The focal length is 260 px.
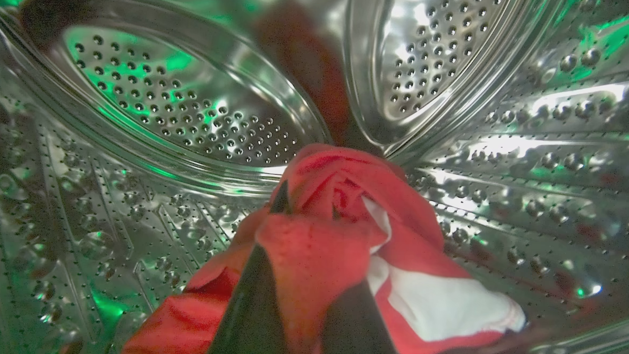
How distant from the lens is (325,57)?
0.277 m

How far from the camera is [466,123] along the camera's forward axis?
31.2 centimetres

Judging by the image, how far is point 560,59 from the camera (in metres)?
0.246

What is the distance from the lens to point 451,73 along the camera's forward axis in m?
0.301

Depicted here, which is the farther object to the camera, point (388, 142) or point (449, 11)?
point (388, 142)

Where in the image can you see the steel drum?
[181,124]

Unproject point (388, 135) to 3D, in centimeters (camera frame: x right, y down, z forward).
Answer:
(9.8, -5.5, 35.1)

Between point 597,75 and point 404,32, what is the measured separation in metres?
0.171

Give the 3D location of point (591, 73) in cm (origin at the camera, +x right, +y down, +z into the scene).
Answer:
(24.2, -9.1, 22.0)

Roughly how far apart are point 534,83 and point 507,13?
78 millimetres

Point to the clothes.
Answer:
[314,253]

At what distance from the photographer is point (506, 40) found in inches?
10.67

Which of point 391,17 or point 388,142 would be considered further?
point 388,142

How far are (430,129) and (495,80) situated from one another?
0.084 m

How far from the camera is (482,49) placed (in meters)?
0.285

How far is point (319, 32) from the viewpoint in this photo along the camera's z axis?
25.9cm

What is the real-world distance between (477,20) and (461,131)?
4.65 inches

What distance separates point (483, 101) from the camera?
0.982 feet
